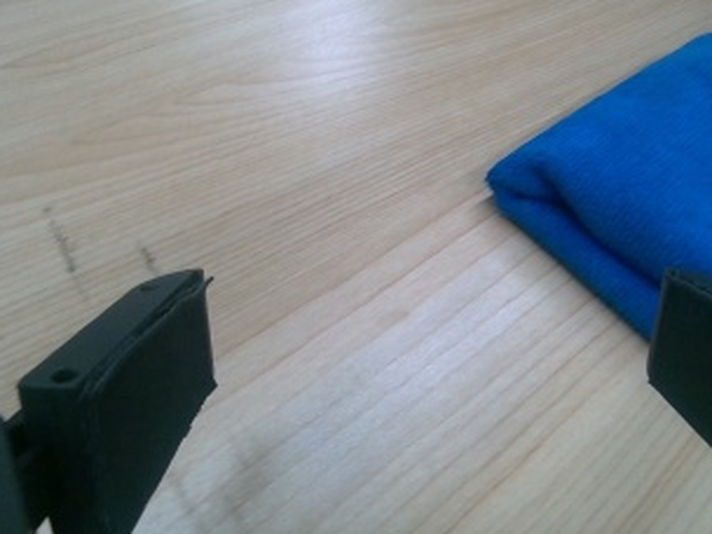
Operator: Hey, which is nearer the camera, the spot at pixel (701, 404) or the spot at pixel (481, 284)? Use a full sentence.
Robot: In the depth comparison of the spot at pixel (701, 404) and the spot at pixel (481, 284), the closer one is the spot at pixel (701, 404).
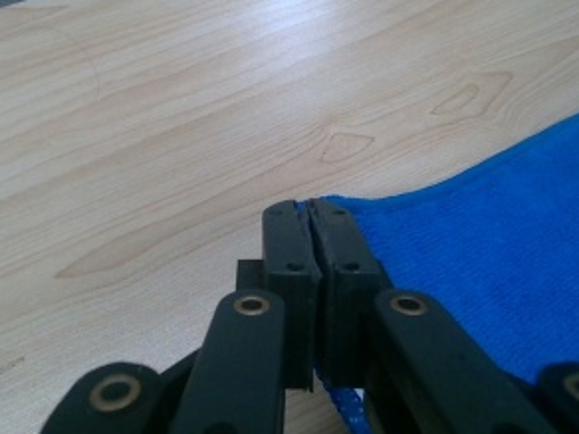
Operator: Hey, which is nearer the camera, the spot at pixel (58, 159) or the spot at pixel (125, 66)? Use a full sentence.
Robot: In the depth comparison of the spot at pixel (58, 159) and the spot at pixel (125, 66), the closer one is the spot at pixel (58, 159).
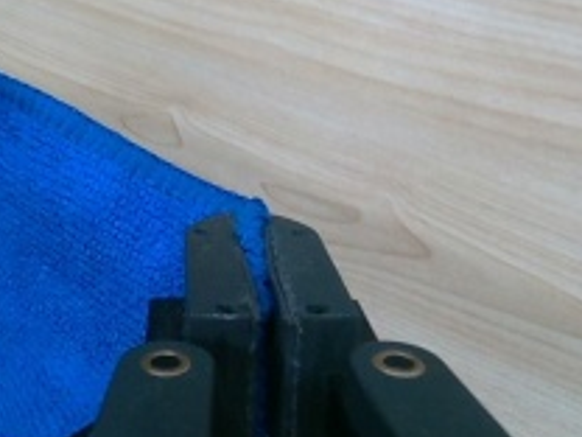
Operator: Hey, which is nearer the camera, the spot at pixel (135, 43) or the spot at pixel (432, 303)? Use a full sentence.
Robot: In the depth comparison of the spot at pixel (135, 43) and the spot at pixel (432, 303), the closer one is the spot at pixel (432, 303).
